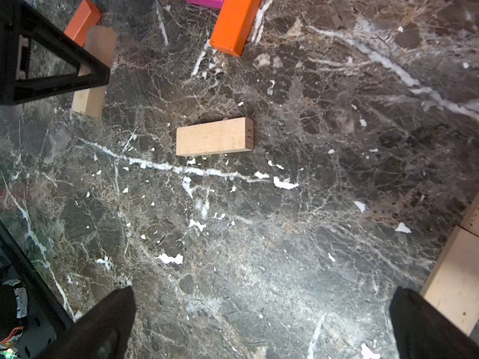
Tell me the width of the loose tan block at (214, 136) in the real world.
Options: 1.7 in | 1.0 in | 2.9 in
1.0 in
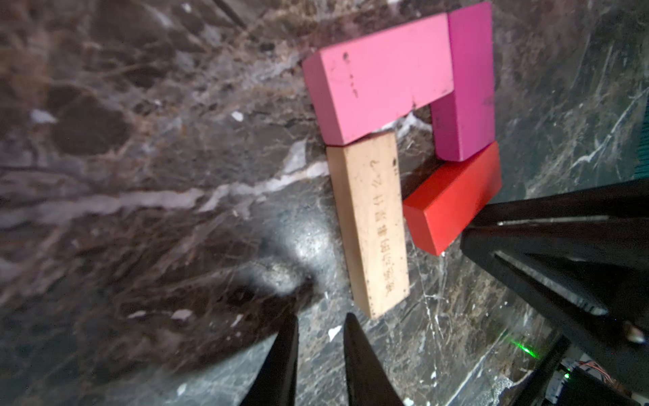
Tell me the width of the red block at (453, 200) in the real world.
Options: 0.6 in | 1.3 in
1.3 in
